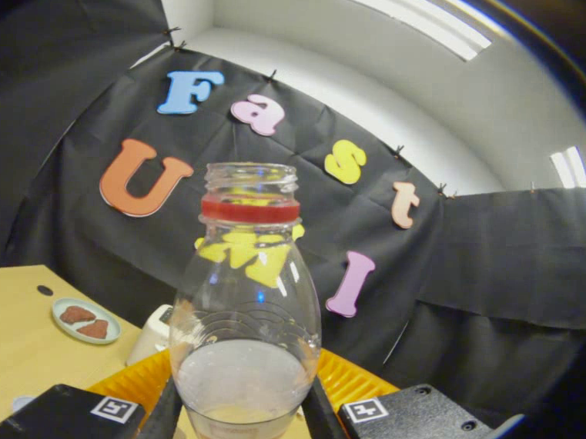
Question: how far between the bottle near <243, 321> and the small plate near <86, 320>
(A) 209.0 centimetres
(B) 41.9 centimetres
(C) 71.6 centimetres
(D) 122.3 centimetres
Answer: (C)

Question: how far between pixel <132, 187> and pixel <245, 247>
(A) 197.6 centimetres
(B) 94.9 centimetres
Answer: (B)

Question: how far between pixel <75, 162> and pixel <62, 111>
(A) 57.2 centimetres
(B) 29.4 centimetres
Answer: (B)

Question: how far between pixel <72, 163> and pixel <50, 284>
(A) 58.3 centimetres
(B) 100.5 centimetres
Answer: (A)

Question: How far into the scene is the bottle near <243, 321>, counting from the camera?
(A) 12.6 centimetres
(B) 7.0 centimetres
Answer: (B)

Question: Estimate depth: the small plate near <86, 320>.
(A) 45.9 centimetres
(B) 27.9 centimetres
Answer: (A)

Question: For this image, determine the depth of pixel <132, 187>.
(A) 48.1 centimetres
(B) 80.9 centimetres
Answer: (B)

